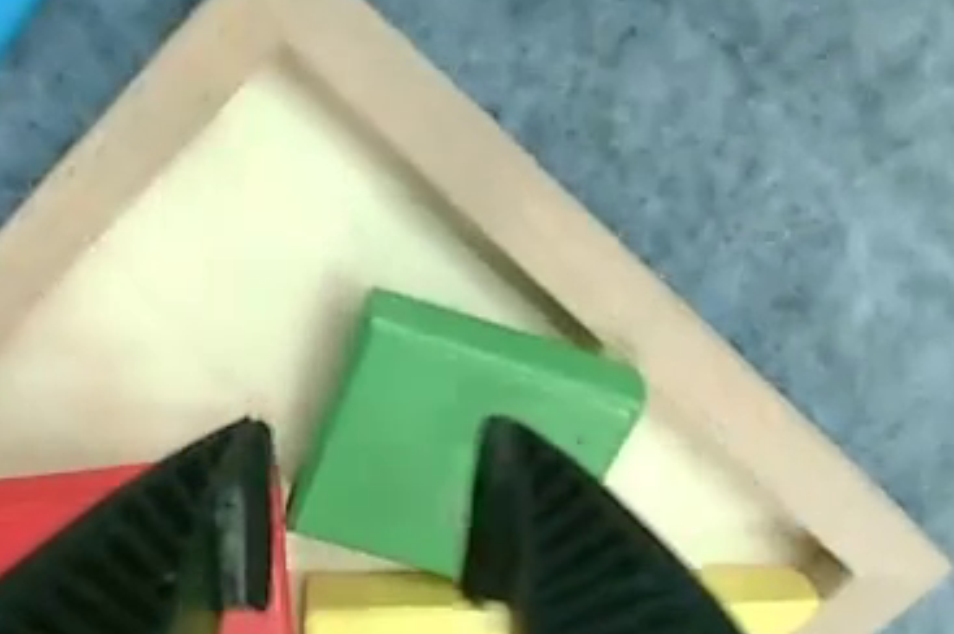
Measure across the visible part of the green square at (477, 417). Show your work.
Actual size: about 3.4 cm
Opposite edges: (433, 572), (505, 325)
Size in pixels = sqrt((505 - 433)^2 + (572 - 325)^2) = 257 px
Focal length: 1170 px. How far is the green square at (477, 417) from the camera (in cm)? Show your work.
Depth = focal length * actual size / size in pixels = 1170 * 3.4 / 257 = 15.5 cm
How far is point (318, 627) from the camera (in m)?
0.156
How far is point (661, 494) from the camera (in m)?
0.158
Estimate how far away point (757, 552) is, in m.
0.160
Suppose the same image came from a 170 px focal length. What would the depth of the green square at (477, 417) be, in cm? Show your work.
Depth = focal length * actual size / size in pixels = 170 * 3.4 / 257 = 2.2 cm
